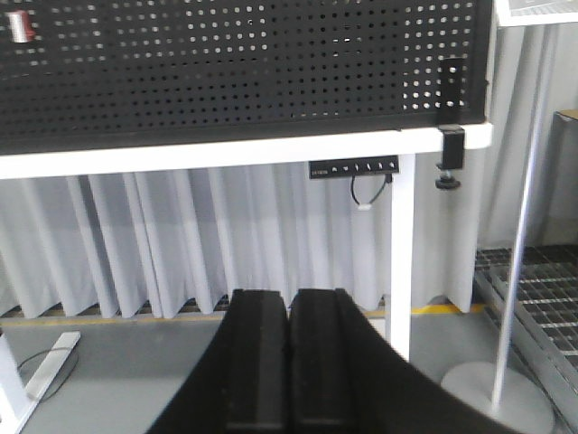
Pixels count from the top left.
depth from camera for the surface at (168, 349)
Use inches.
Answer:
Around 59in.
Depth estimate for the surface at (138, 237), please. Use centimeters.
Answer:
Around 148cm.
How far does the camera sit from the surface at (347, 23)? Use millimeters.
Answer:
Around 613mm.
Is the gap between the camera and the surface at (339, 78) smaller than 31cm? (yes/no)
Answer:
No.
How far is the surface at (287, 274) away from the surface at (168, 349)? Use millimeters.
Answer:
Around 467mm.
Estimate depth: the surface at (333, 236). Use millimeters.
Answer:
Around 1514mm.
